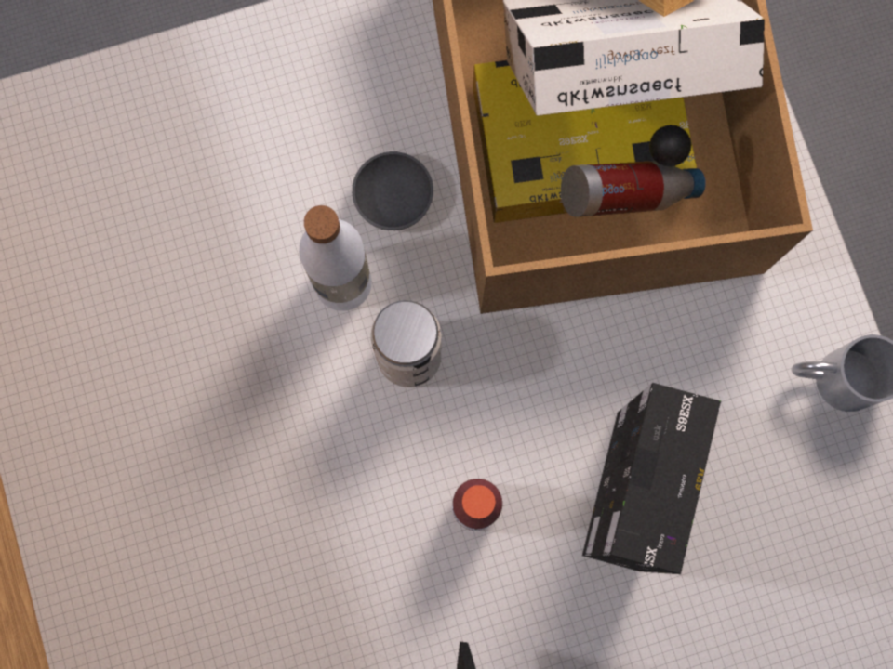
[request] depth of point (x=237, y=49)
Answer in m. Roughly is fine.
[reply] 1.3 meters
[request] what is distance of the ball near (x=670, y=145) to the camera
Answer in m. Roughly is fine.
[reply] 1.1 meters
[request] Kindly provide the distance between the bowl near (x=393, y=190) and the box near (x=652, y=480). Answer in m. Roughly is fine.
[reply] 0.4 meters
